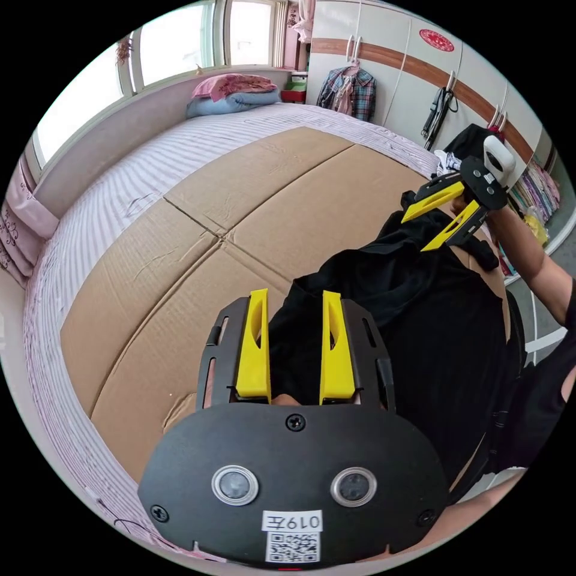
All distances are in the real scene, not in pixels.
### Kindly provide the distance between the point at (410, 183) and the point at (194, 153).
That's roughly 0.960 meters.

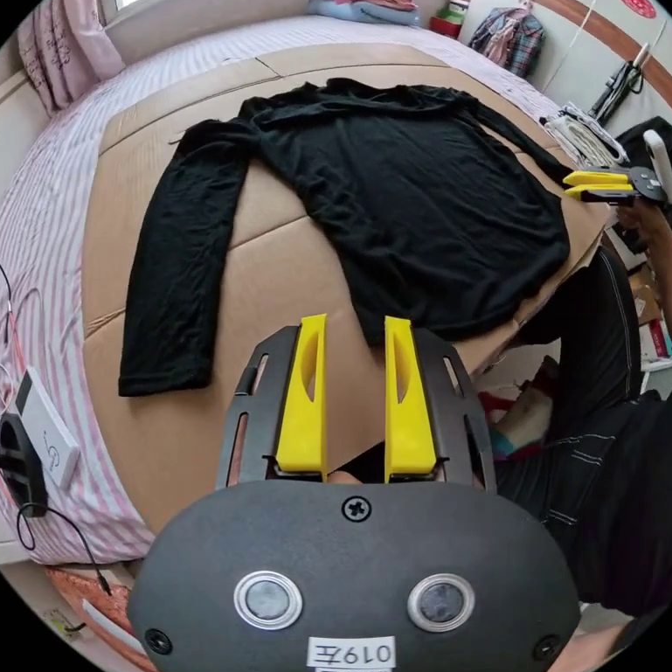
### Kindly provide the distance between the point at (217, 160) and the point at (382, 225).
That's roughly 0.330 meters.

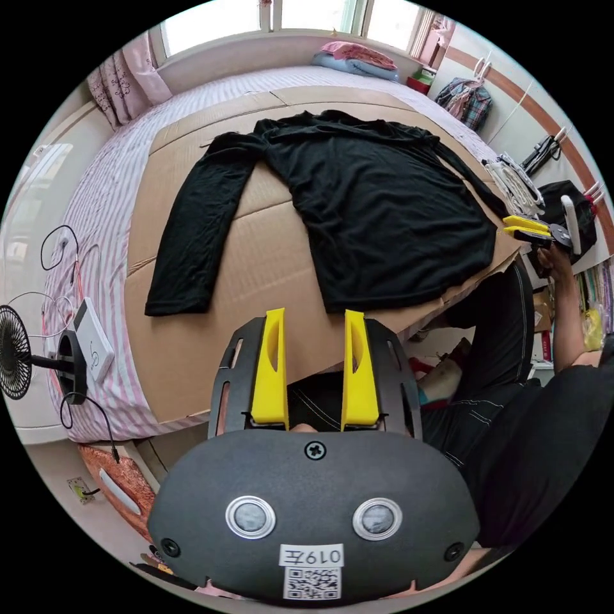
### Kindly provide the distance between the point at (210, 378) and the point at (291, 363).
That's roughly 0.135 meters.

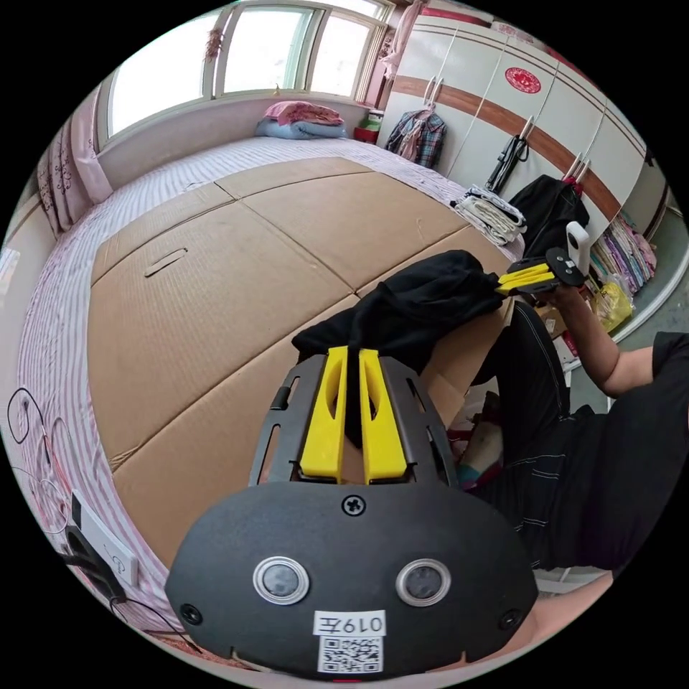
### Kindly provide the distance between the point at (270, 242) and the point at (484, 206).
That's roughly 1.085 meters.

